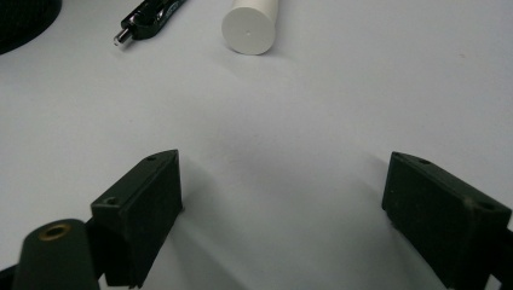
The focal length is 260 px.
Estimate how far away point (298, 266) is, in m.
0.088
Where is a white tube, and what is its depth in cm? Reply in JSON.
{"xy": [249, 19], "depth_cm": 12.2}
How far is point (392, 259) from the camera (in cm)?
8.2
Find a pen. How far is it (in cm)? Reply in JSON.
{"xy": [143, 23], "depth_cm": 14.2}
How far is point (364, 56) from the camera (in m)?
0.139
